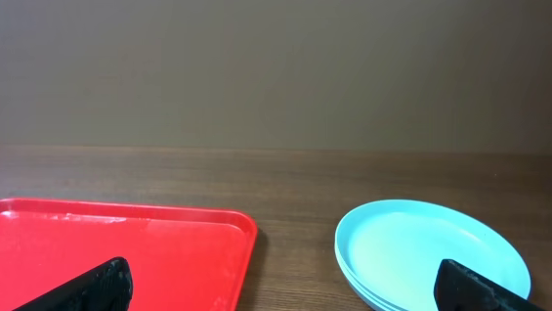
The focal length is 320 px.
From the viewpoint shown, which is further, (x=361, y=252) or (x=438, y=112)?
(x=438, y=112)

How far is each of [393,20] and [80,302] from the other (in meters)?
0.570

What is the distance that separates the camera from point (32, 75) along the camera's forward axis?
624mm

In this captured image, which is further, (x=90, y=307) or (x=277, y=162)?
(x=277, y=162)

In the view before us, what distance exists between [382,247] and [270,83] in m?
0.354

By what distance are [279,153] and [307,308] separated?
1.170ft

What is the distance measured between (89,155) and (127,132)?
0.271 feet

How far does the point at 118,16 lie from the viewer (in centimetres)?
56.1

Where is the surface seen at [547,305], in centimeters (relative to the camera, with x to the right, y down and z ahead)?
(25.9, 14.3, 29.2)

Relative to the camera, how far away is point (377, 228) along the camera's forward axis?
38.9cm

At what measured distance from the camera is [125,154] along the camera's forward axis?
2.074ft

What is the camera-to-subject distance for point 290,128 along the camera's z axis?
2.033ft

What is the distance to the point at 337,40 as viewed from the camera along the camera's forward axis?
0.543 metres

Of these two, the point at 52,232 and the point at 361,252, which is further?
the point at 52,232

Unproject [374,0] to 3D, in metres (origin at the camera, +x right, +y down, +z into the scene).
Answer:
(0.161, -0.253, 0.512)

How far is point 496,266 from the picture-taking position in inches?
12.96

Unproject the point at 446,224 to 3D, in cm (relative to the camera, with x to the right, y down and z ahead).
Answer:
(21.3, 8.6, 38.8)

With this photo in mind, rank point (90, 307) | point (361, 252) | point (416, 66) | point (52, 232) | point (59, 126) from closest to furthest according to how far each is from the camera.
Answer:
point (90, 307), point (361, 252), point (52, 232), point (416, 66), point (59, 126)

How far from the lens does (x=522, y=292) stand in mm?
286

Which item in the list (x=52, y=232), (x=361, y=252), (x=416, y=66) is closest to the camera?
(x=361, y=252)

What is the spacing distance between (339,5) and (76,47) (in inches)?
18.97

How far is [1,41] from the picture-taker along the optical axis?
0.602 metres

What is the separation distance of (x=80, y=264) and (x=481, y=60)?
663 mm
